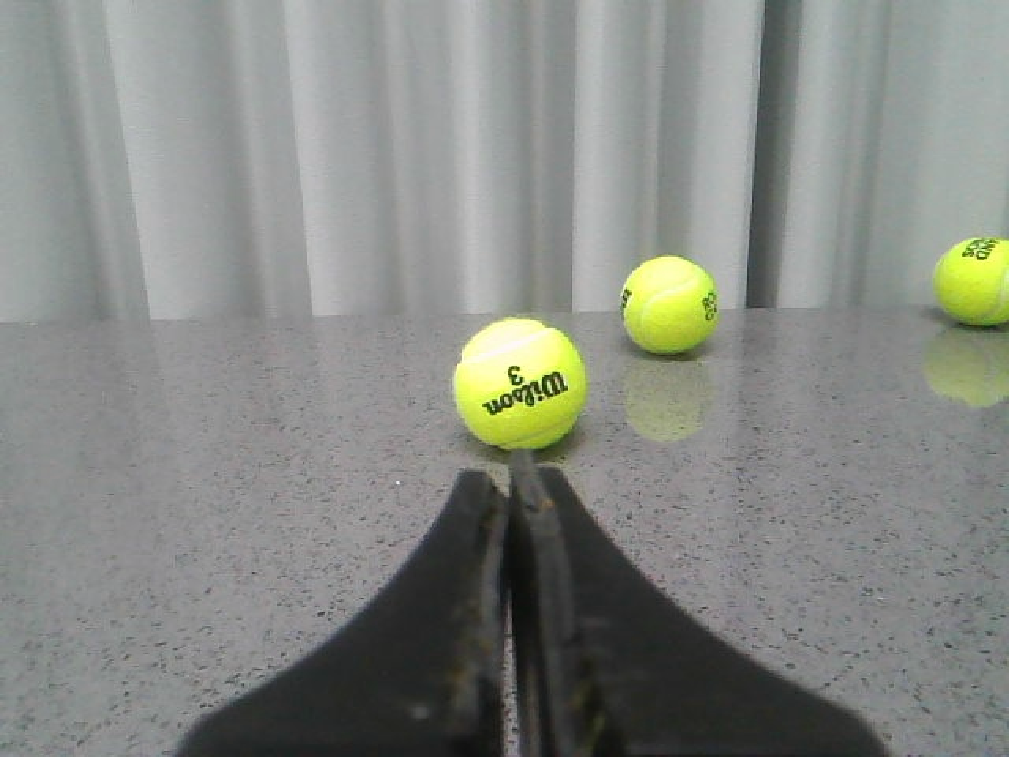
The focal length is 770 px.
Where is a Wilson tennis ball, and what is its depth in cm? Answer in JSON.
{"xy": [971, 272], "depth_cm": 56.4}
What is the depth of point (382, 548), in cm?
31.9
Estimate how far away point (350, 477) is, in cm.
38.2
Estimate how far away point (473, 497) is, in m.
0.104
